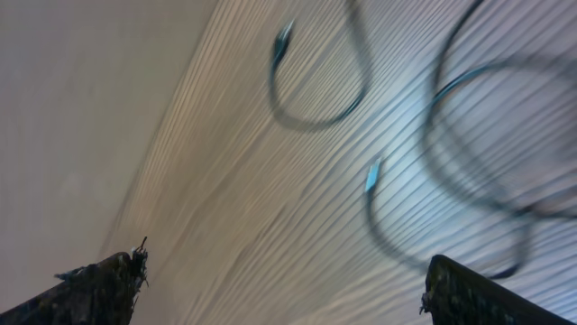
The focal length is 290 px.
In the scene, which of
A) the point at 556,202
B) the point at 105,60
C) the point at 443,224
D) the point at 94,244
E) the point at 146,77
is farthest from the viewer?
the point at 94,244

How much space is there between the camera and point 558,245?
221 mm

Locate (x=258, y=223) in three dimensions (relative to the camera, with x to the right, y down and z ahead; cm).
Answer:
(-3.7, 8.5, 39.7)

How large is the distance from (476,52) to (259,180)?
26.7cm

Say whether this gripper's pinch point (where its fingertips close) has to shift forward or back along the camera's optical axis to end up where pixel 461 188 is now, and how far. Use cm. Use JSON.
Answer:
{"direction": "forward", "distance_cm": 15.8}

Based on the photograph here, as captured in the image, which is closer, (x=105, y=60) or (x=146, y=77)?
(x=105, y=60)

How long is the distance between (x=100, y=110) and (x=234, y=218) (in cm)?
24.1

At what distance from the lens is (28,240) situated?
1.726 ft

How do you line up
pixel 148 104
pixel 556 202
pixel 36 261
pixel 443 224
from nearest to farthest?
pixel 556 202
pixel 443 224
pixel 148 104
pixel 36 261

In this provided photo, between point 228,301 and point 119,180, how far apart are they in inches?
12.10

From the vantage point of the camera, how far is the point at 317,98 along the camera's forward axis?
319 mm

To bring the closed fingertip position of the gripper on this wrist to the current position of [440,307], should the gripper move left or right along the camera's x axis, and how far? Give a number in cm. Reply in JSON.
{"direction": "right", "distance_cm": 4.7}

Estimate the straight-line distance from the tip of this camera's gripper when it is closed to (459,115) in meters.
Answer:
0.223

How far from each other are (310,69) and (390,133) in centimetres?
11.1

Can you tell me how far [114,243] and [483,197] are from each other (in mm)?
720

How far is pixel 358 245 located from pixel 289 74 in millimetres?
205

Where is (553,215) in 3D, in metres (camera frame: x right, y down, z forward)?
(0.203, 0.041, 0.220)

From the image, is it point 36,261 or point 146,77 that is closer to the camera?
point 146,77

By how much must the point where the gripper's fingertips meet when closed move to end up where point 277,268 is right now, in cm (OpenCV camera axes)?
(-1.1, 10.9, 29.5)

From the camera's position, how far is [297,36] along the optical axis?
1.055ft

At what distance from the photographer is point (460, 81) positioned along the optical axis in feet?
0.793

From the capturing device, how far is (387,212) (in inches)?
11.55

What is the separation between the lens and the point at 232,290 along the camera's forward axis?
0.449 meters

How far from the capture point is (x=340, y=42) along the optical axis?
295mm

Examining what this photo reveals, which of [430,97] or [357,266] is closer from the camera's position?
[430,97]

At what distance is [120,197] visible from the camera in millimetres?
595

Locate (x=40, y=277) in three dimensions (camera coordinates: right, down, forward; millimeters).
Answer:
(-551, 261, 649)
